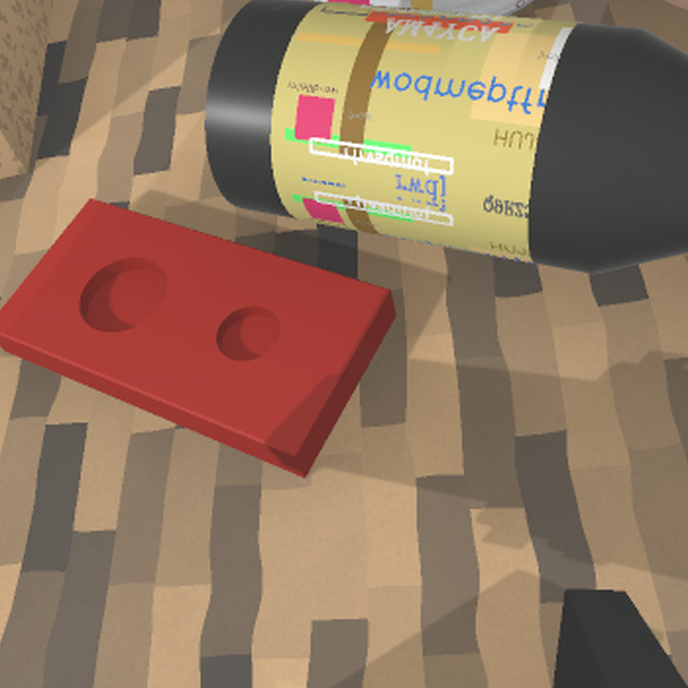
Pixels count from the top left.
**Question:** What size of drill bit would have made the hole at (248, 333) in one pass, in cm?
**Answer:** 1.3 centimeters

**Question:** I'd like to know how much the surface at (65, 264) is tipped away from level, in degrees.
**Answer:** 0°

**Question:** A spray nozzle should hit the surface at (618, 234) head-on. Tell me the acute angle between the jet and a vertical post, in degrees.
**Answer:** 86°

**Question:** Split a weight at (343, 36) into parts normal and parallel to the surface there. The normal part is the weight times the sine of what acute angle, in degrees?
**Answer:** 87°

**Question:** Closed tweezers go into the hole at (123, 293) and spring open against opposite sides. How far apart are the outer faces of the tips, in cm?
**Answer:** 2.0 centimeters

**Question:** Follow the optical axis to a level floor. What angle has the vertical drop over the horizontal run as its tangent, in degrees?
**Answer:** 55°

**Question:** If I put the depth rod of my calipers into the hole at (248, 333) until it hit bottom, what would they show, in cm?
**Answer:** 0.3 centimeters

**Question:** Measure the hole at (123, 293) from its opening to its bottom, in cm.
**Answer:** 0.4 centimeters

